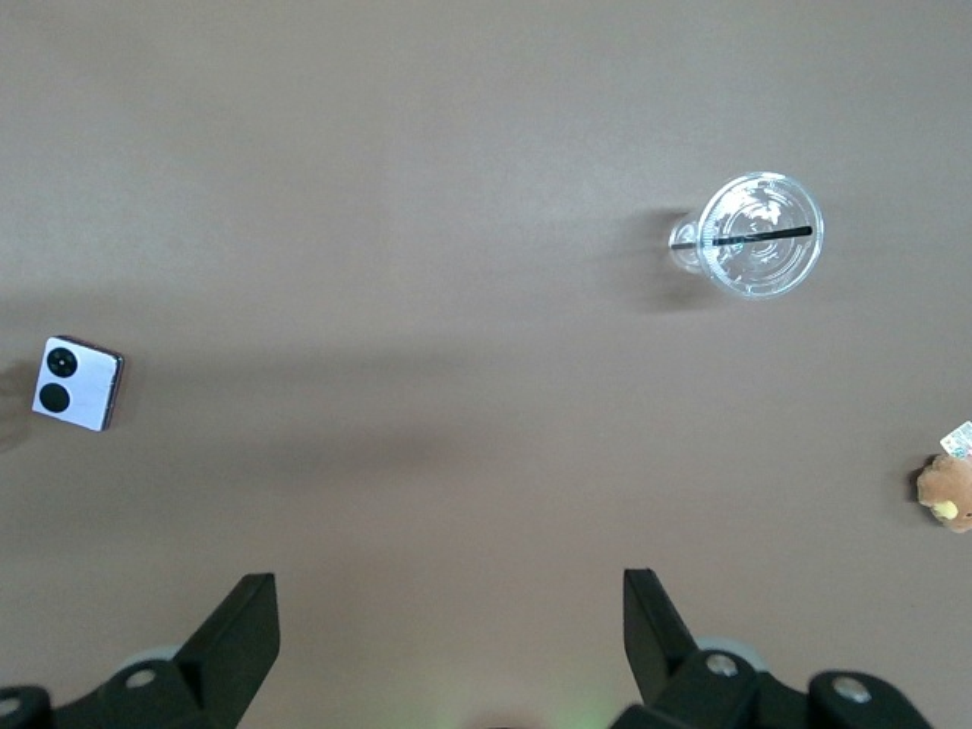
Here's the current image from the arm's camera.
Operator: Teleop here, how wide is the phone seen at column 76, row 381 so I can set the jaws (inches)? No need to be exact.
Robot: 3
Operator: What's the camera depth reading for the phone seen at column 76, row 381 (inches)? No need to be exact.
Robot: 24
